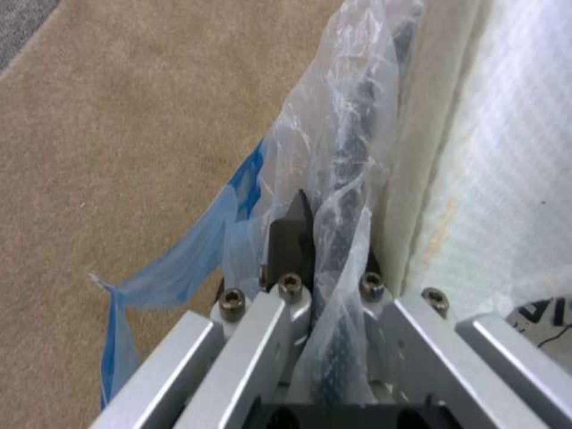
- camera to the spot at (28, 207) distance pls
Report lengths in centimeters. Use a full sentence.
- The range from the camera to the spot at (28, 207) is 34.4 centimeters.
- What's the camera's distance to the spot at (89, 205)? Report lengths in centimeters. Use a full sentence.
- From where the picture was taken, the spot at (89, 205) is about 36.6 centimeters away.
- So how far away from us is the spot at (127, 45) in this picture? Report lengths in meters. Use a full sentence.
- The z-distance from the camera to the spot at (127, 45) is 0.463 meters.
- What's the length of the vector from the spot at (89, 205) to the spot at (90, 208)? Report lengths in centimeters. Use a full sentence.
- The actual distance between the spot at (89, 205) and the spot at (90, 208) is close to 0.4 centimeters.
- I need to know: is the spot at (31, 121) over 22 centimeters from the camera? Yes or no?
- Yes.
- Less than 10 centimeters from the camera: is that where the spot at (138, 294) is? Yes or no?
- No.
